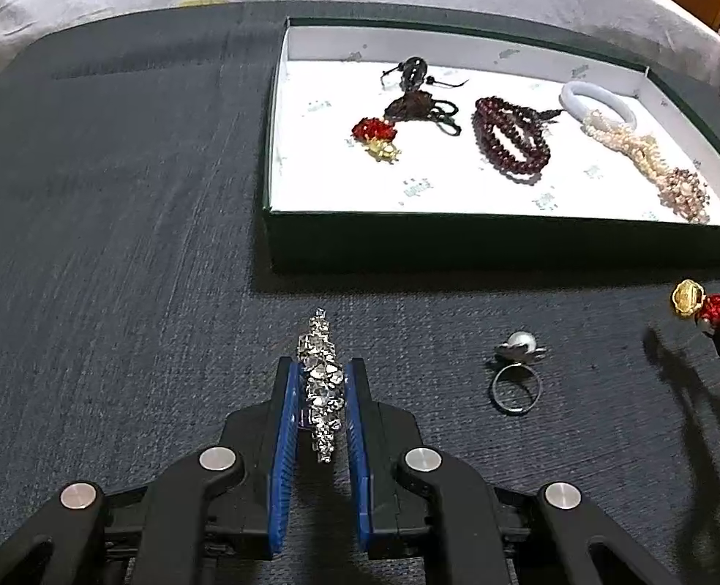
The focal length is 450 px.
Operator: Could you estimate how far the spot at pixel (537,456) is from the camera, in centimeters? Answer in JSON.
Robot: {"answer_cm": 14.4}
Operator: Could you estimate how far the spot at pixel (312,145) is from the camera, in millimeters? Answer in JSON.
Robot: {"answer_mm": 233}
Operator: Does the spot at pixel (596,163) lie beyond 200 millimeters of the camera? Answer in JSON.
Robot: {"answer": true}
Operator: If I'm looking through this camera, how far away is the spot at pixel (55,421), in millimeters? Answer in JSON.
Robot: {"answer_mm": 130}
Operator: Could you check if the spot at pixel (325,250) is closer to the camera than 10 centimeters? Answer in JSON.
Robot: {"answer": false}
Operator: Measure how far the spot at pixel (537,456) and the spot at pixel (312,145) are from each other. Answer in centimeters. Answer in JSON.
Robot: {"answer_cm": 18.6}
